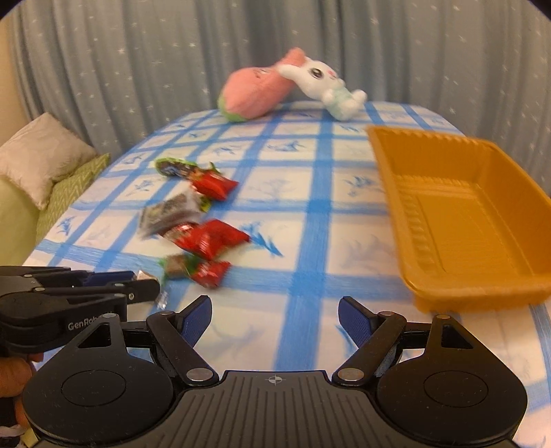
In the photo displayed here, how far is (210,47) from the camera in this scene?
647 mm

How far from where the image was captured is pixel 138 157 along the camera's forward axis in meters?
0.498

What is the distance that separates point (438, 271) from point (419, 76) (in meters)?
0.734

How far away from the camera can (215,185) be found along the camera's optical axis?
0.994 feet

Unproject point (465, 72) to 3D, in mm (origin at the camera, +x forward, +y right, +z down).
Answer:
(509, 594, -519)

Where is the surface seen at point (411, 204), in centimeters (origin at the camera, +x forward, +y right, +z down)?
(27.1, 15.9, -4.0)

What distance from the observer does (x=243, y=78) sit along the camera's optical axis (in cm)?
50.3

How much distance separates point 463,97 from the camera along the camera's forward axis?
1.864 ft

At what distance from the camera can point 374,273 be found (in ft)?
0.682

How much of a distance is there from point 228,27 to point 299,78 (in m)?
0.403

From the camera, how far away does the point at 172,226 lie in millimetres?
281

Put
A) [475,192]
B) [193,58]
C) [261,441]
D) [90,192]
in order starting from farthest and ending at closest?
[193,58] > [90,192] > [475,192] > [261,441]

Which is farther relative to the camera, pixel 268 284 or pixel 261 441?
pixel 268 284

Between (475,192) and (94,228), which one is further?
(94,228)

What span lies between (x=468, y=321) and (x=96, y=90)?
1318 mm

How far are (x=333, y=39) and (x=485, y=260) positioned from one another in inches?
27.40

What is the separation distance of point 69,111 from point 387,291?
55.69 inches

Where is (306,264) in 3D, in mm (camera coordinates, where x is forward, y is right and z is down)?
(226, 28, 23)

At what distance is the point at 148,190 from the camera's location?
37.5 centimetres

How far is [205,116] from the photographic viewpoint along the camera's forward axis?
69.0 centimetres

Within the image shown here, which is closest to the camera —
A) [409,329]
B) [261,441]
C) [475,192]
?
[261,441]

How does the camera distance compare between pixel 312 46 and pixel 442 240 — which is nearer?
pixel 442 240

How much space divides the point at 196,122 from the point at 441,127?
62.9 centimetres
